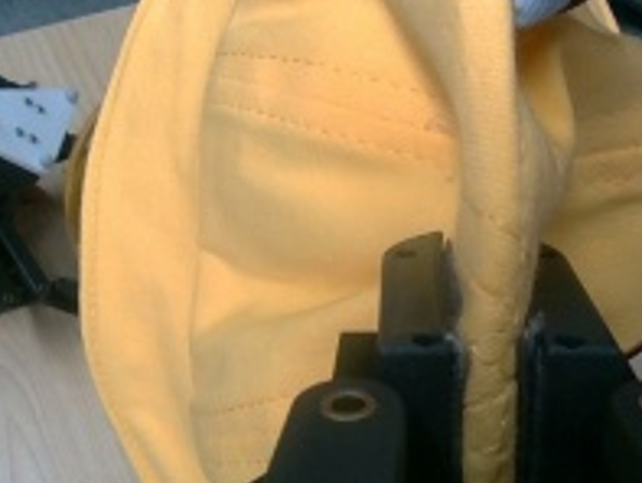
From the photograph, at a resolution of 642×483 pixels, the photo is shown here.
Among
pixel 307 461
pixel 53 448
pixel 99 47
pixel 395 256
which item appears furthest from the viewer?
pixel 99 47

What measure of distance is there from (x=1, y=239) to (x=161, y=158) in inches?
9.70

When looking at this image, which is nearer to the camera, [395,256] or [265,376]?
[395,256]

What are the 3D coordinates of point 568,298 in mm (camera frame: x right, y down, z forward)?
(32, 7, 87)

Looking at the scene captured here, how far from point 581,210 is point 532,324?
2.49 inches

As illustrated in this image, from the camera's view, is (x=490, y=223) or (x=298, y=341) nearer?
(x=490, y=223)

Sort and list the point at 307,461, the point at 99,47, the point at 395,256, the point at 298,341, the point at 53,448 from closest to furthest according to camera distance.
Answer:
the point at 307,461, the point at 395,256, the point at 298,341, the point at 53,448, the point at 99,47

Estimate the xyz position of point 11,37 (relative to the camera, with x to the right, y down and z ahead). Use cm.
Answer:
(-24.5, -16.3, 60.0)

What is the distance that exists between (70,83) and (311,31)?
472mm

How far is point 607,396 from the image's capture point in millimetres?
74

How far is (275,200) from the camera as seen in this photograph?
5.97 inches

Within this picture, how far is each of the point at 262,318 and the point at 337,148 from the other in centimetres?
4.3

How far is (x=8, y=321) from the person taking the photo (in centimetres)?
45.7

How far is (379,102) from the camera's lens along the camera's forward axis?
0.131 meters

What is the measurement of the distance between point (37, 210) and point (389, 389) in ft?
1.539

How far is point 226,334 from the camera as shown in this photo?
0.164m

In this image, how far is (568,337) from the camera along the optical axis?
0.078 metres

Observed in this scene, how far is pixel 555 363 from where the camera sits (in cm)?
7.5

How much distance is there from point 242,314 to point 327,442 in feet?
0.323

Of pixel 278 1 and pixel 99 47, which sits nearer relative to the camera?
pixel 278 1

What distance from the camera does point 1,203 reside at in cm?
41.2

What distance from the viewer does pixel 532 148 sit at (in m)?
0.083

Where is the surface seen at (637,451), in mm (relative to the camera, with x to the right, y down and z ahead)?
(29, 20, 63)
